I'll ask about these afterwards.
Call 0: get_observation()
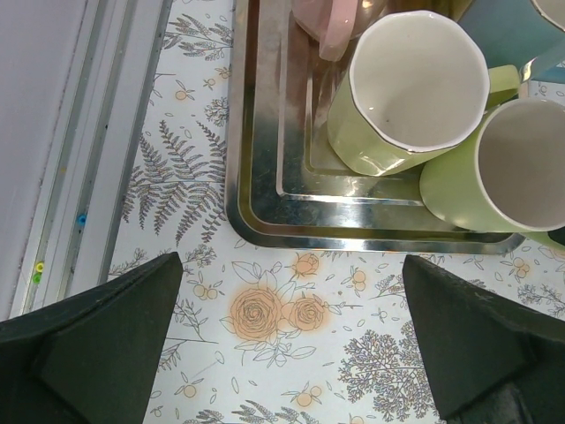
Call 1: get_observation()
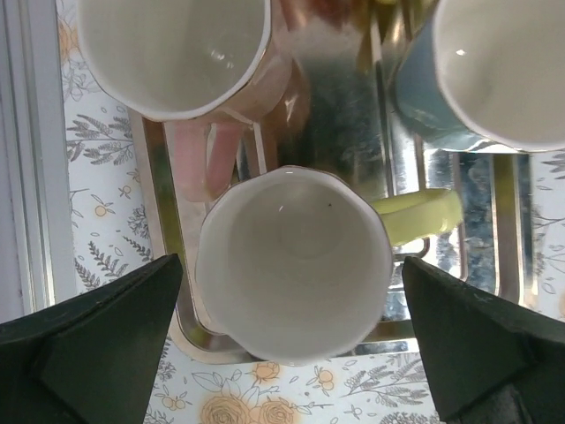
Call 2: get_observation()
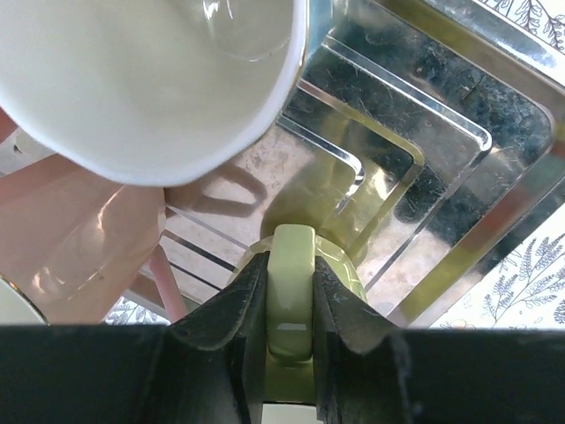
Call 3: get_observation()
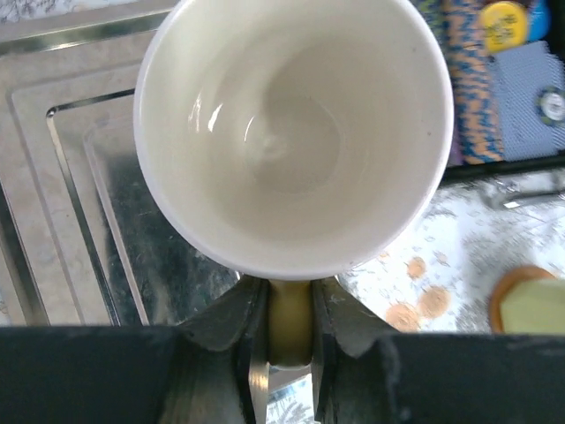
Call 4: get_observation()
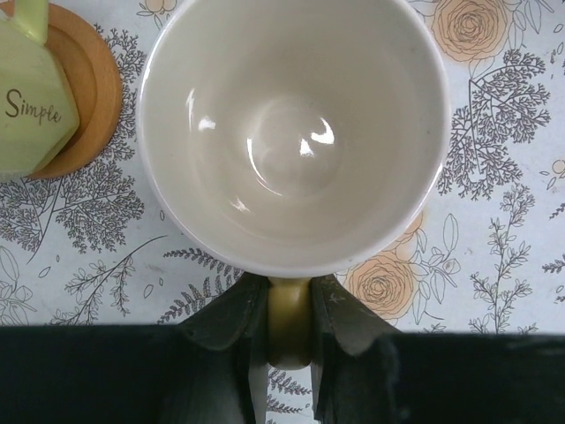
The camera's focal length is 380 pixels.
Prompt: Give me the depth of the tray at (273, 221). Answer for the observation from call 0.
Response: The camera is 30.9 centimetres from the tray at (273, 221).

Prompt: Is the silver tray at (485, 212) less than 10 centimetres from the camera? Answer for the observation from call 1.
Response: no

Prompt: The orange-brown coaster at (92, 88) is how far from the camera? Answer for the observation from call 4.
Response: Estimated at 19.9 centimetres.

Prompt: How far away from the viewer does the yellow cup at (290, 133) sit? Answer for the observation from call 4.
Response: Looks like 14.3 centimetres.

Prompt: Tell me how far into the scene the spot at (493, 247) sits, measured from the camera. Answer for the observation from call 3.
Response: I'd estimate 37.6 centimetres.

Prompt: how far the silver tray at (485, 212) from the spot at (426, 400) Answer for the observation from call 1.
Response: The distance is about 14.4 centimetres.

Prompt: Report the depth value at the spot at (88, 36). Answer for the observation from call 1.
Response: 15.6 centimetres, roughly.

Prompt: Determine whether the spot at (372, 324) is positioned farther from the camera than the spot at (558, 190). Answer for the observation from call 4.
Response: no

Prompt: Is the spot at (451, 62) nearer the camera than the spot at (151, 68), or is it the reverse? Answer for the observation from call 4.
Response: Looks like the spot at (151, 68).

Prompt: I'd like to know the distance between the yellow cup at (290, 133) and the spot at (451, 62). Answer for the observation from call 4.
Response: I'd say 11.3 centimetres.

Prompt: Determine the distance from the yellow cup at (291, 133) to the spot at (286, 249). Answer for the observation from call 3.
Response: Just about 5.0 centimetres.

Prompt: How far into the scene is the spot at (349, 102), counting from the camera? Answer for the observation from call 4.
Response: Estimated at 12.9 centimetres.

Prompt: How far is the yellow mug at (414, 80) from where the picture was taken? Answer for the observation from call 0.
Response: I'd estimate 26.7 centimetres.

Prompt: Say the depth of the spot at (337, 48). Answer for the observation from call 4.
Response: 11.8 centimetres or so.

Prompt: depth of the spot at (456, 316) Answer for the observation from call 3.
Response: Maybe 36.6 centimetres.

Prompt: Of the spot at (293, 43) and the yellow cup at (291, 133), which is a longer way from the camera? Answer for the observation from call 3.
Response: The yellow cup at (291, 133) lies farther out.

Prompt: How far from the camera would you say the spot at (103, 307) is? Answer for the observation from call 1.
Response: 9.3 centimetres or so.

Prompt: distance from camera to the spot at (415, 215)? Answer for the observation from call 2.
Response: Its depth is about 20.6 centimetres.

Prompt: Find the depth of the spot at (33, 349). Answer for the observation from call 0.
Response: Roughly 6.9 centimetres from the viewpoint.

